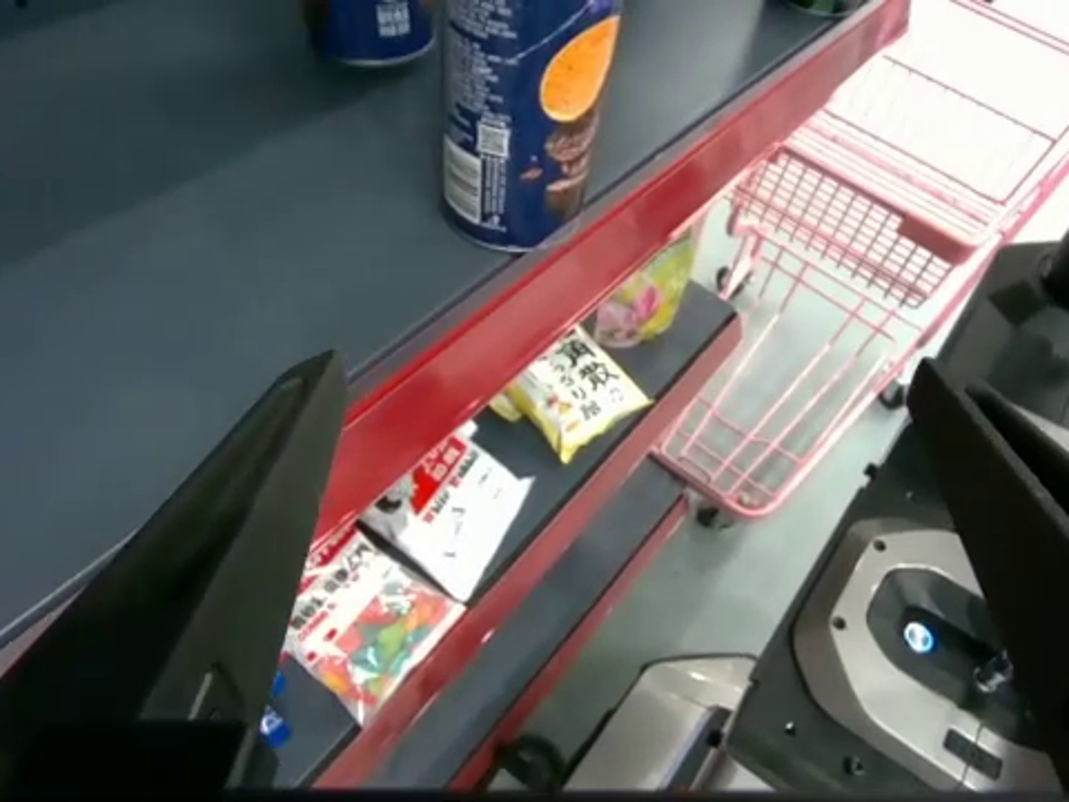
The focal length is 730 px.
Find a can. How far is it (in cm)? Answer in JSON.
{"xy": [526, 45], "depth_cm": 26.2}
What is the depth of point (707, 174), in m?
0.415
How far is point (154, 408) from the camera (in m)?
0.260
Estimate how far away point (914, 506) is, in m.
0.453
